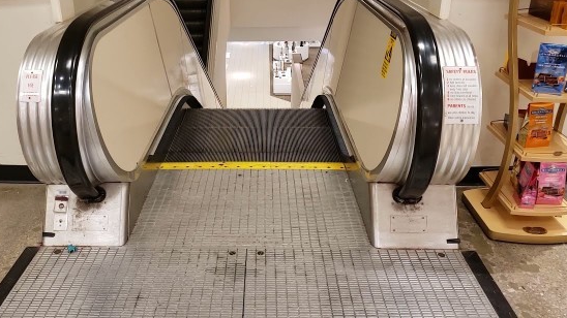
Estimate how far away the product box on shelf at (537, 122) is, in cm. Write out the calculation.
Edge pixels: (535, 102), (535, 147)
Real size ≈ 24.0 cm
Size in the image = 147 - 102 = 45 px
Focal length ≈ 510 px
Distance from the camera = focal length · real size / size in the image = 510 · 24.0 / 45 = 272.0 cm
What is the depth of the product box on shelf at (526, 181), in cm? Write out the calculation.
Edge pixels: (527, 161), (525, 207)
Real size ≈ 24.6 cm
Size in the image = √((527 - 525)² + (207 - 161)²) = 46 px
Distance from the camera = focal length · real size / size in the image = 510 · 24.6 / 46 = 272.7 cm
